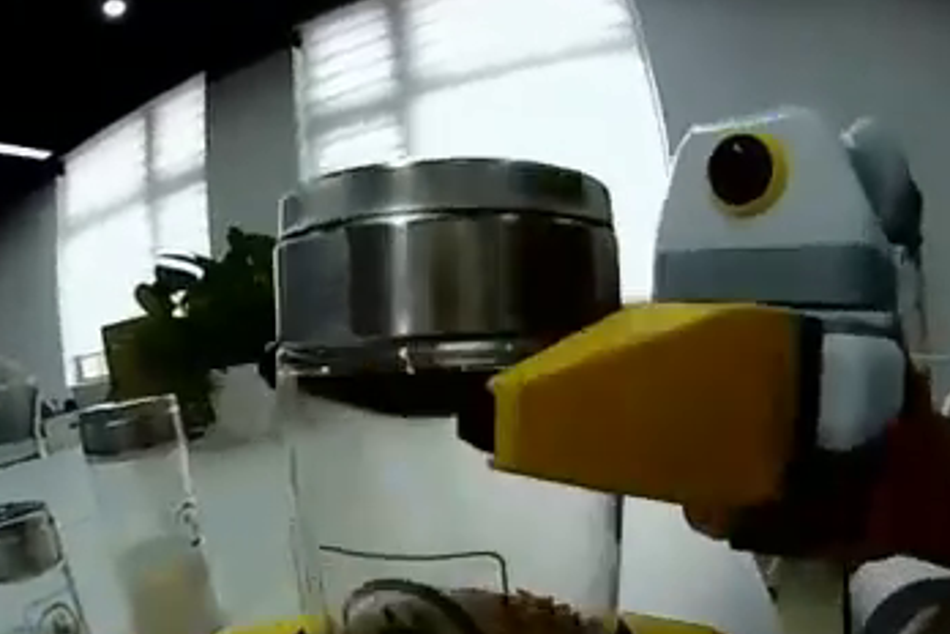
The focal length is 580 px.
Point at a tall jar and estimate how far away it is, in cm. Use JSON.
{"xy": [459, 577], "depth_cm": 7.5}
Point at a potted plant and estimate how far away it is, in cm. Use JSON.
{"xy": [206, 334], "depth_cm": 88.4}
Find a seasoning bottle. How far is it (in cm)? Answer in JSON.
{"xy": [9, 539], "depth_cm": 15.6}
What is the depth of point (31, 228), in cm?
345.7
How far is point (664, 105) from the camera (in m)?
2.108
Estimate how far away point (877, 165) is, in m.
0.130
